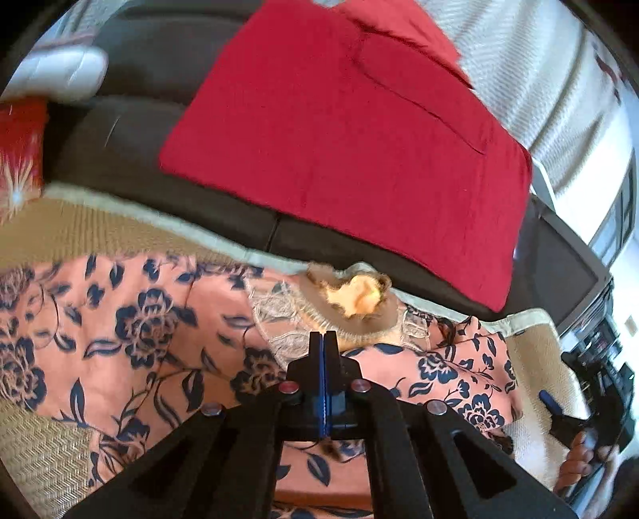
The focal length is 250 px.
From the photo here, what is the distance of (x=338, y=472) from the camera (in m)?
0.13

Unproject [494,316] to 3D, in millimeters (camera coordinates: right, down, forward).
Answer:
(476, 118, 525)

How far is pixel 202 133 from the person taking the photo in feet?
0.94

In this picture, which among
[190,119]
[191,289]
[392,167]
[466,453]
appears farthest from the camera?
[392,167]

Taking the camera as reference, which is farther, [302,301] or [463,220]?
[463,220]

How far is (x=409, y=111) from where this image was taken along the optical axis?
0.36 metres

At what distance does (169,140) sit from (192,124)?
0.04 metres

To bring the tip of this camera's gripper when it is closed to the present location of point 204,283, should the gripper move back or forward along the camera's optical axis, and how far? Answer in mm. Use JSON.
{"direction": "forward", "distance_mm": 98}

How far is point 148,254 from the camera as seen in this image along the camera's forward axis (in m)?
0.20

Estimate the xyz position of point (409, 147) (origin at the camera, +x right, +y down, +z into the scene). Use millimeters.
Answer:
(163, -223, 374)

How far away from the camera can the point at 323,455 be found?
0.14 meters

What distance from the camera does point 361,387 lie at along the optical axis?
0.08 meters

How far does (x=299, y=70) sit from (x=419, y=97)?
0.24 metres

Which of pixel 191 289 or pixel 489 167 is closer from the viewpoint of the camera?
pixel 191 289

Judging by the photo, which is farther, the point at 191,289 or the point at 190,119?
the point at 190,119

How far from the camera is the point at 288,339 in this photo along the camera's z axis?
235 millimetres

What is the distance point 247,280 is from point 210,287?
0.04m

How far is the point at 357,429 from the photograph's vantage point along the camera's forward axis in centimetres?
6.7

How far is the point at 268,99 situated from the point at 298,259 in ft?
0.86

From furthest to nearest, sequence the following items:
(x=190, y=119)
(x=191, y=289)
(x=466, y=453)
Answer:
(x=190, y=119)
(x=191, y=289)
(x=466, y=453)

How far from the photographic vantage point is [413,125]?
1.213 ft

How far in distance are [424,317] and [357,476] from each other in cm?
26.8

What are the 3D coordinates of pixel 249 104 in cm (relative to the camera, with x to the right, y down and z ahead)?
(-10.4, -25.4, 29.7)

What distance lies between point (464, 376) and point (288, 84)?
0.48m

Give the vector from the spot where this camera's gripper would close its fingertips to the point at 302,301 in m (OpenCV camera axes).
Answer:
(-0.017, -0.001, 0.151)

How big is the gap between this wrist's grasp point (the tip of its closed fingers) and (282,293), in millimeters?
152

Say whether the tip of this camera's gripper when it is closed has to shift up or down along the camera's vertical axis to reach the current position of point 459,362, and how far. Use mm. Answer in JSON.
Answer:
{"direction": "down", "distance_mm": 84}
